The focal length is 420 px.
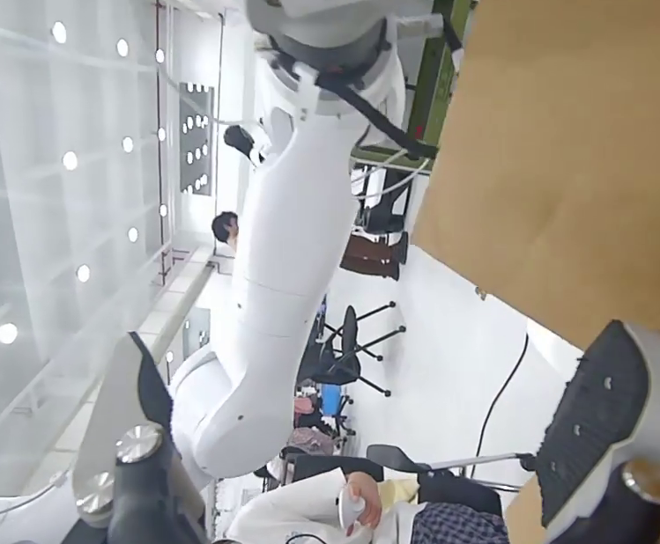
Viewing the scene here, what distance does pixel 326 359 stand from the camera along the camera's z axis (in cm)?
338.6

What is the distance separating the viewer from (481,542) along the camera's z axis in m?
0.656

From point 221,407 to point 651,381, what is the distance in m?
0.355

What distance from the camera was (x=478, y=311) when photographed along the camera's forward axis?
1.996m

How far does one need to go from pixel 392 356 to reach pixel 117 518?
128.03 inches

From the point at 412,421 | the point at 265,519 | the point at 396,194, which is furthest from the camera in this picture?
the point at 396,194

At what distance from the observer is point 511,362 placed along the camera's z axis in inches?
64.25

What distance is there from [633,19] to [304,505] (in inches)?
40.07

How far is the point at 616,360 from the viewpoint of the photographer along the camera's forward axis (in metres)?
0.081

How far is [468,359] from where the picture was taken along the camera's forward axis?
6.591 ft

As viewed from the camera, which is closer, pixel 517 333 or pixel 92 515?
pixel 92 515

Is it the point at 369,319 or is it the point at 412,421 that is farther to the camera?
the point at 369,319

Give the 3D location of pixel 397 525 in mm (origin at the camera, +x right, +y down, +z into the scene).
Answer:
(138, 551, 854)

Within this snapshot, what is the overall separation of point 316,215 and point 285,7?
0.156 metres

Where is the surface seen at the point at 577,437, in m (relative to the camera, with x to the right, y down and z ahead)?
(0.051, 0.034, 0.081)

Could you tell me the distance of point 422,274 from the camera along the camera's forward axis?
9.475ft

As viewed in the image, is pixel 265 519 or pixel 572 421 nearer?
pixel 572 421

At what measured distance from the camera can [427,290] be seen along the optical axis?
2.730 metres

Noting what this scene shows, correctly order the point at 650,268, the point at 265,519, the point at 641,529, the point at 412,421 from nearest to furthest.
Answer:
the point at 641,529, the point at 650,268, the point at 265,519, the point at 412,421

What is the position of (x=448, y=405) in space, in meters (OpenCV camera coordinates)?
(0.602, 0.699, 2.131)

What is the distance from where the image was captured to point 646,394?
70mm

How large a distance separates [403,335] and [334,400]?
1232mm
